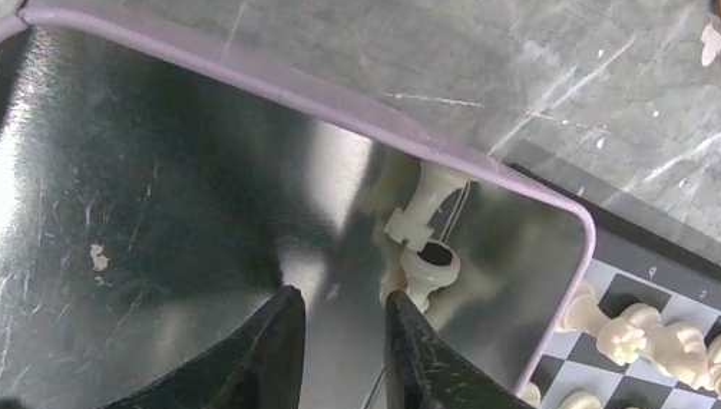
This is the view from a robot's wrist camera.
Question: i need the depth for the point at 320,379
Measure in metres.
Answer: approximately 0.171 metres

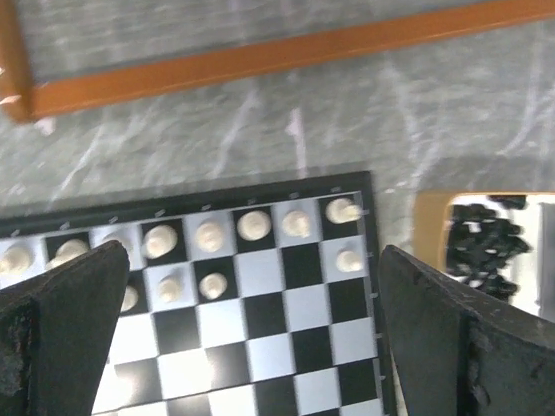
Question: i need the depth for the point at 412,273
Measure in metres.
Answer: approximately 0.115 metres

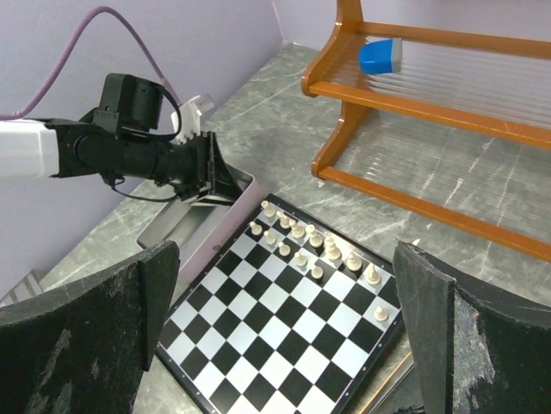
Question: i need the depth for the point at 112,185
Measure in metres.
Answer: approximately 0.469 metres

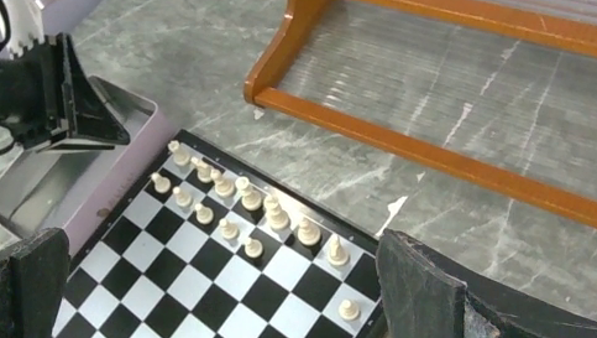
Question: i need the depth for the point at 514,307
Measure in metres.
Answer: approximately 0.091 metres

